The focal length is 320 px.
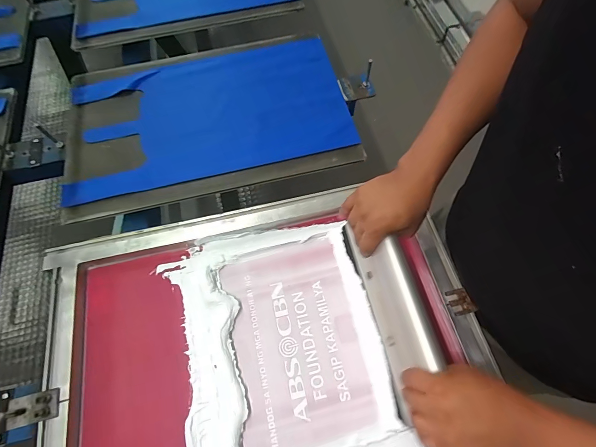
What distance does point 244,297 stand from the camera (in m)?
0.528

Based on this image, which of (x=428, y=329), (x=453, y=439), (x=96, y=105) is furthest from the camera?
(x=96, y=105)

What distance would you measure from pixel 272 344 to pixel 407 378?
21.0cm

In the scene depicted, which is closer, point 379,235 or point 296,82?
point 379,235

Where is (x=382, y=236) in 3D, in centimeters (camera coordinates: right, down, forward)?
(11.2, 1.7, 42.2)

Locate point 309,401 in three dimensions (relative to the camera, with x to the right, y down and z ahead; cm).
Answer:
(1.6, 25.8, 46.3)

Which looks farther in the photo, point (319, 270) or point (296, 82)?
point (296, 82)

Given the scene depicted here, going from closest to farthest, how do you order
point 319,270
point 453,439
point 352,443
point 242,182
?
point 453,439
point 352,443
point 319,270
point 242,182

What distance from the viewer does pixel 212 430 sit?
446 mm

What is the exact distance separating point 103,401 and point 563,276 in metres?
0.650

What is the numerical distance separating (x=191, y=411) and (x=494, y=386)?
15.53 inches

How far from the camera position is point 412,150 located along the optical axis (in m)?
0.409

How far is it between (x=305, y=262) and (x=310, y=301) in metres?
0.067

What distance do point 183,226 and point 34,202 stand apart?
1567 millimetres

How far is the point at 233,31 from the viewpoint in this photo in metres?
0.866

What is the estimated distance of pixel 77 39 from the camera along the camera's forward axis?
82.1cm

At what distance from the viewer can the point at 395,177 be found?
16.07 inches

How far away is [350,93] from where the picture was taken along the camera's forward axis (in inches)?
28.38

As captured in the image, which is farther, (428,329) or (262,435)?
(262,435)

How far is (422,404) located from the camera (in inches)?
13.47

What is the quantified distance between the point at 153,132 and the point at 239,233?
12.40 inches

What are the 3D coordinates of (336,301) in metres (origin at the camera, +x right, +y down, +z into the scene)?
(0.064, 0.128, 0.521)

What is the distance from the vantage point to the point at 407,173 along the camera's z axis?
0.401 meters
